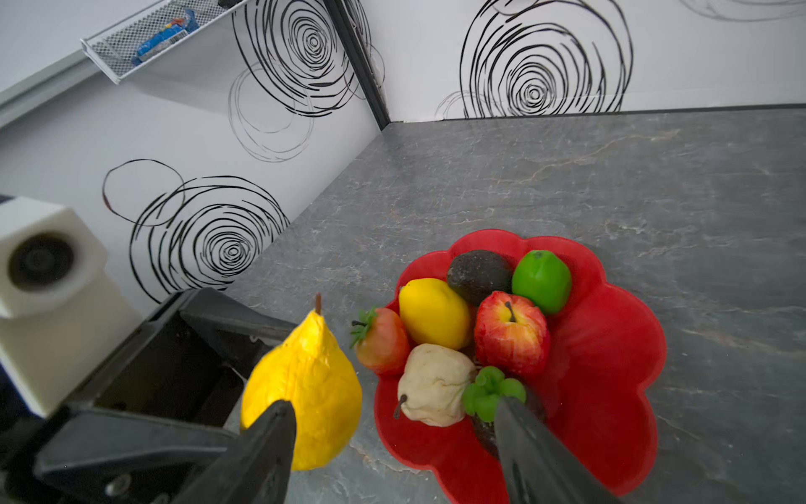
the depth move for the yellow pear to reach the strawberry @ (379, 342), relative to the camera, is farther
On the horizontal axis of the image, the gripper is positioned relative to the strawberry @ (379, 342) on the right.
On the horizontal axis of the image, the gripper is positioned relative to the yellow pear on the right.
